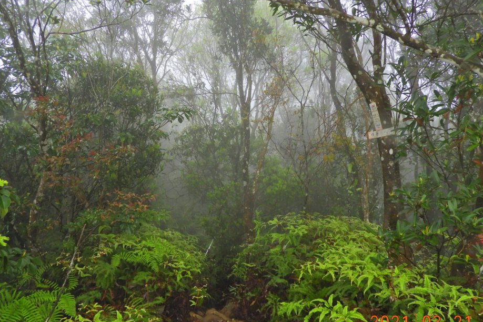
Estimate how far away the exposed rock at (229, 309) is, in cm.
425.4
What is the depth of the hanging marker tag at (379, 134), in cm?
327.5
